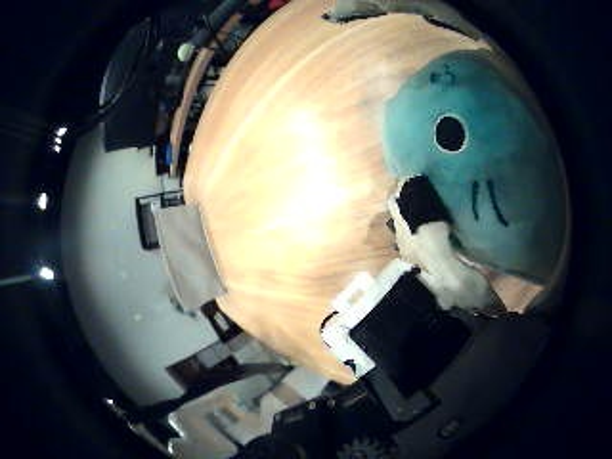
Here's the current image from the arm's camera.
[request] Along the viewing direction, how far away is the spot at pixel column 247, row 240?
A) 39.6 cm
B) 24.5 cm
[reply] B
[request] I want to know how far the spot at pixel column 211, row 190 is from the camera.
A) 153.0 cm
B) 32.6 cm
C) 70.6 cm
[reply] B
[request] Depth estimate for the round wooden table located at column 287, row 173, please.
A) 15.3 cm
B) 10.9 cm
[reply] A
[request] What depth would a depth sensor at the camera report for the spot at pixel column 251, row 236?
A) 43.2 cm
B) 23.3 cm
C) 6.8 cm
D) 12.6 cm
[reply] B
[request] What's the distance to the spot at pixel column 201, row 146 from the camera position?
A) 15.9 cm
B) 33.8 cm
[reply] B
